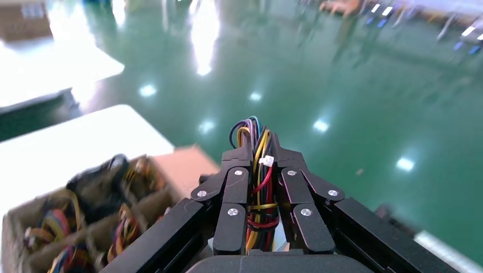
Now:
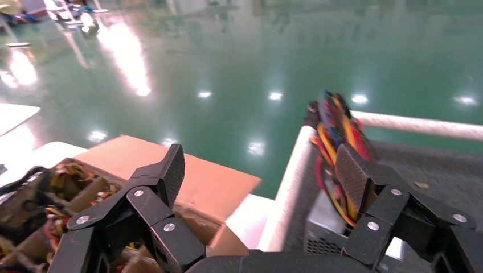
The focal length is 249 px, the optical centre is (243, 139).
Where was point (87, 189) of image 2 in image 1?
[153, 197]
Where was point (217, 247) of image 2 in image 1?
out of view
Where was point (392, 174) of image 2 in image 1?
on the gripper
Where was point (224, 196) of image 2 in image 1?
hidden
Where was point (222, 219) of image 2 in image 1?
out of view
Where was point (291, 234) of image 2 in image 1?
out of view
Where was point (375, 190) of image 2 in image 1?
on the gripper
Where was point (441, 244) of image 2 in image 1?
on the gripper
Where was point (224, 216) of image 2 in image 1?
out of view
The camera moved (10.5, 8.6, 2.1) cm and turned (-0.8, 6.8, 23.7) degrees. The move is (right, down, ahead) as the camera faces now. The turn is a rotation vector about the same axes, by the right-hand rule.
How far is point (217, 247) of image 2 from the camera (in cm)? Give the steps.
Same point in image 1: out of view, so can't triangulate
Depth by eye ~ 32.4 cm
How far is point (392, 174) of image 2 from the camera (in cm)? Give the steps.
Same point in image 1: it moves with the camera, so can't triangulate
Depth by eye ~ 11.5 cm
